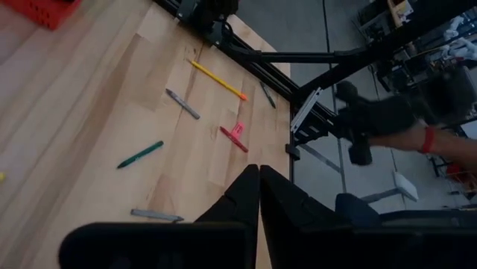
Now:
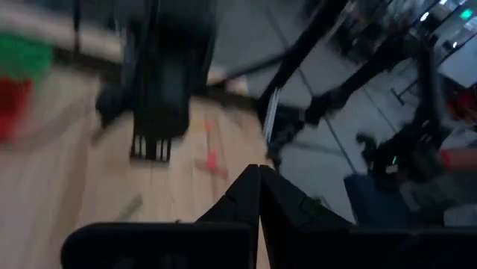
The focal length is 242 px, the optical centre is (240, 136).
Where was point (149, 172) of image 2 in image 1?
[176, 121]
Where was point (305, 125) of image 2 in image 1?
[328, 132]
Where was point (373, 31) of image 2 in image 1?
[417, 64]
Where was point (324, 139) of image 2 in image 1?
[330, 150]
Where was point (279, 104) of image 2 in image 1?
[316, 102]
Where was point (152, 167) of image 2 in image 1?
[181, 114]
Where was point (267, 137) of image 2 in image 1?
[293, 129]
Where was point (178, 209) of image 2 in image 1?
[192, 171]
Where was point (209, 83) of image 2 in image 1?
[258, 54]
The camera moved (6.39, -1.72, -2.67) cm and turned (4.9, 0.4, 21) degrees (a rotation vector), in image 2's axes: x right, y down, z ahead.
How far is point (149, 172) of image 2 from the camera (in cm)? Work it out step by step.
In image 1: (176, 121)
Lens distortion: small
With the camera's turn undone = (176, 121) rotated by (-4.9, -0.4, -21) degrees = (177, 166)
Parallax in x = 177 - 149 = 28 px
Pixels from centre = 177 - 240 = -63 px
Depth = (focal length * move right - pixels from centre * move ahead) / parallax = (242 * 6.39 - (-63) * (-2.67)) / 28 = (1546.38 - 168.21) / 28 = 1378.17 / 28 = 49.2 cm
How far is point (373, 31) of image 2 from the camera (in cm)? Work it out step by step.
In image 1: (417, 64)
Lens distortion: small
With the camera's turn undone = (417, 64) rotated by (-4.9, -0.4, -21) degrees = (376, 30)
Parallax in x = 376 - 373 = 3 px, too small to triangulate
Depth by eye ≈ 489.3 cm
